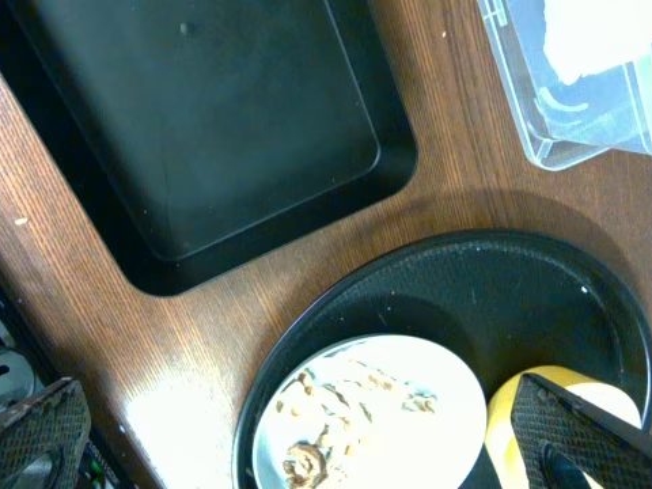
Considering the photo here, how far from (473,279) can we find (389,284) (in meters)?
0.07

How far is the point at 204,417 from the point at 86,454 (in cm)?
8.2

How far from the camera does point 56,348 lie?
0.29m

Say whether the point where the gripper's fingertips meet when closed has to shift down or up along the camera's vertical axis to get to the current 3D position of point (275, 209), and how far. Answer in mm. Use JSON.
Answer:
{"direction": "up", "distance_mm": 57}

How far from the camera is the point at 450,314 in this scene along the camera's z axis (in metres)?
0.35

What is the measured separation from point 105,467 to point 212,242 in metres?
0.17

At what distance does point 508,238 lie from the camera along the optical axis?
0.33 m

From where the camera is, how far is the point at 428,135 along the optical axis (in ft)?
1.01

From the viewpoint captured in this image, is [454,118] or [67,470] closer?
[67,470]

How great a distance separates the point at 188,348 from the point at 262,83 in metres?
0.19

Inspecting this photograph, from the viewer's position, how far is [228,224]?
0.29 meters

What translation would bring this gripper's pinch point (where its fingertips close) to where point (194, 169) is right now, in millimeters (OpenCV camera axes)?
(-78, -82, 184)

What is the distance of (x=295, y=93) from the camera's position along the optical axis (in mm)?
281

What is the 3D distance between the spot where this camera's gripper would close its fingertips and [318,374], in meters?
0.24

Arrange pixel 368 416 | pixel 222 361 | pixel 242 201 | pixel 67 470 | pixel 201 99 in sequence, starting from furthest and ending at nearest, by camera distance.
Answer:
pixel 368 416
pixel 222 361
pixel 242 201
pixel 201 99
pixel 67 470

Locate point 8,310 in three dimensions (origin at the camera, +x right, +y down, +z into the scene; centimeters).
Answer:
(-20.3, 4.2, 26.9)

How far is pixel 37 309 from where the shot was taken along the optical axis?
28.0 cm

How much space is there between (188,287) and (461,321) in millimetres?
210

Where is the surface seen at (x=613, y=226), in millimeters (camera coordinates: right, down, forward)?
(229, -15, 361)

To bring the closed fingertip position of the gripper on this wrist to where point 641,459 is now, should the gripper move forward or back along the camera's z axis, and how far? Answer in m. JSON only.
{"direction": "back", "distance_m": 0.032}

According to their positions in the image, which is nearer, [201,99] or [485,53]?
[201,99]

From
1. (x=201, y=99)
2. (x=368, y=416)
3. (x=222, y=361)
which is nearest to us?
(x=201, y=99)

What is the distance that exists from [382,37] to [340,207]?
111 mm

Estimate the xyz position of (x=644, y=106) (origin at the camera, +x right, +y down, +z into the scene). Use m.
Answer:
(0.155, -0.067, 0.221)

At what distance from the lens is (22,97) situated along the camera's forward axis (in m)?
0.22

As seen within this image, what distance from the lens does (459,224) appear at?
0.33 m

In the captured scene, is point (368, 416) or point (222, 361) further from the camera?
point (368, 416)
